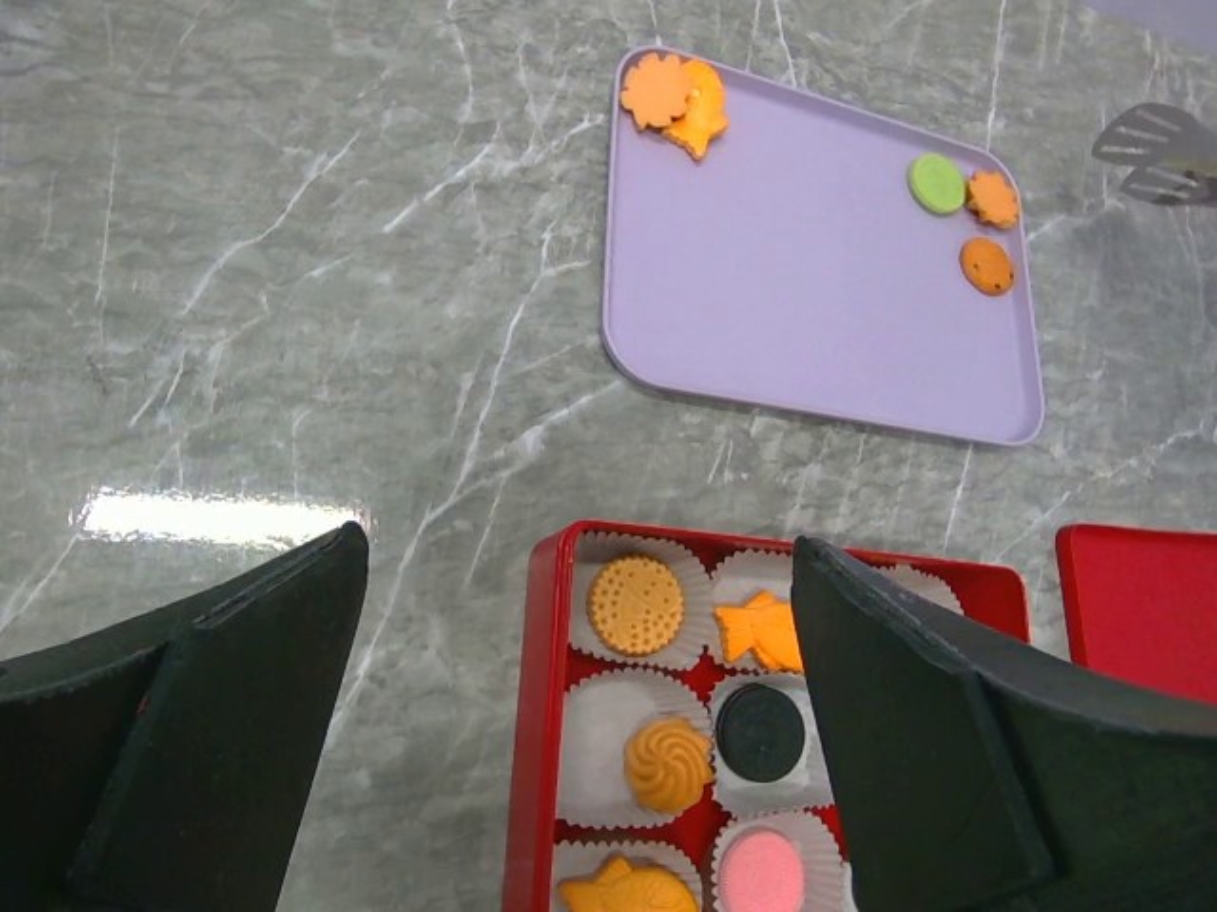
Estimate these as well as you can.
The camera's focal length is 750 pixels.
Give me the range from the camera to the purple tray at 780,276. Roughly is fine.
18in or so.

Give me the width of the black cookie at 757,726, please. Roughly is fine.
Something like 2in.

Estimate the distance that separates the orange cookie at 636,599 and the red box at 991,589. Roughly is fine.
The distance is about 8in.

